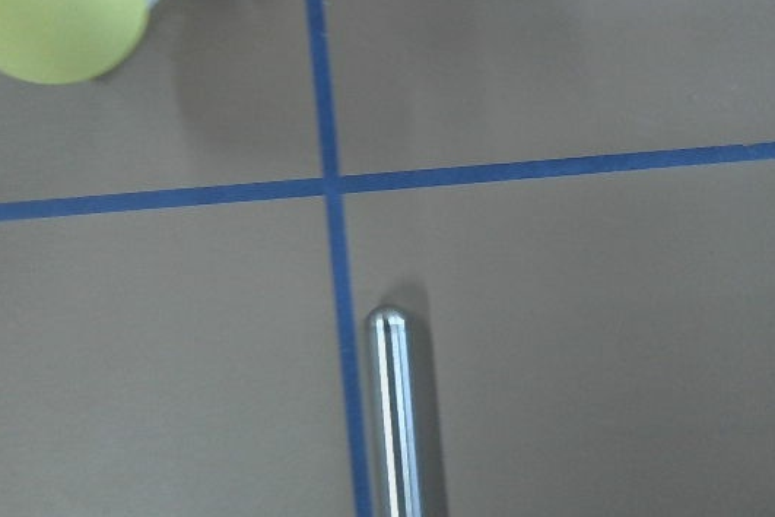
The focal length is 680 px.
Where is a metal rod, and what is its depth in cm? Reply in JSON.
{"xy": [390, 333], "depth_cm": 37.8}
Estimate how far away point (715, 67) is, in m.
0.384
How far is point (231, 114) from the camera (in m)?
0.378
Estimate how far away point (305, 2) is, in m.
0.378
